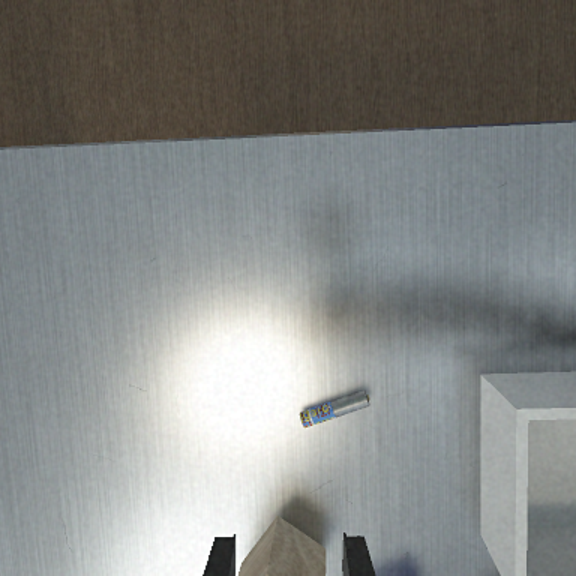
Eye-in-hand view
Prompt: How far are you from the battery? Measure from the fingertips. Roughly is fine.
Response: 15 cm

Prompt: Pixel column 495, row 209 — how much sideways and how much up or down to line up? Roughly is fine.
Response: Right 12 cm / up 10 cm

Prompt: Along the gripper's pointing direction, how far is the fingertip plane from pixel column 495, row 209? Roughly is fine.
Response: 16 cm

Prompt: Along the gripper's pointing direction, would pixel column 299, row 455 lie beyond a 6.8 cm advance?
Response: Yes

